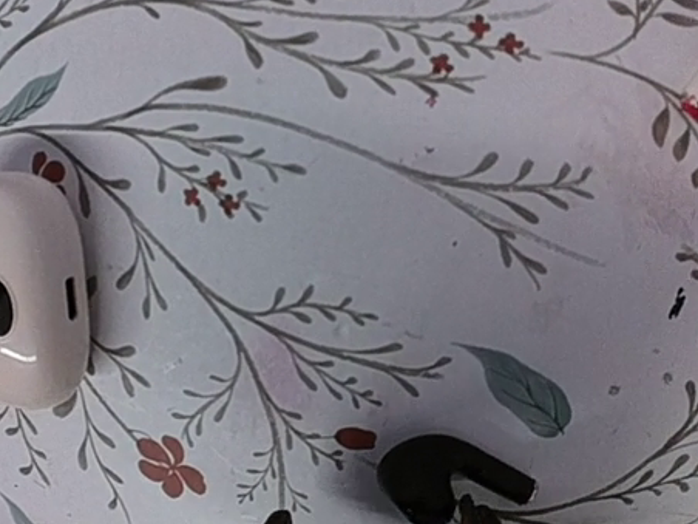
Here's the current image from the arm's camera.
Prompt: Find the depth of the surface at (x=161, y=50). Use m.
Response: Approximately 0.099 m.

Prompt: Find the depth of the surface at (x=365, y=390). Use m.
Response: Approximately 0.101 m.

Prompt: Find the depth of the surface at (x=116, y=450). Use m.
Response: Approximately 0.118 m.

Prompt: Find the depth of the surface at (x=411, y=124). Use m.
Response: Approximately 0.092 m.

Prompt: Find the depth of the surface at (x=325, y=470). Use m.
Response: Approximately 0.106 m.

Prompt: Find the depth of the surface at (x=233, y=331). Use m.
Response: Approximately 0.105 m.

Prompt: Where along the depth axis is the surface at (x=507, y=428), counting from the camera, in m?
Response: Approximately 0.097 m.

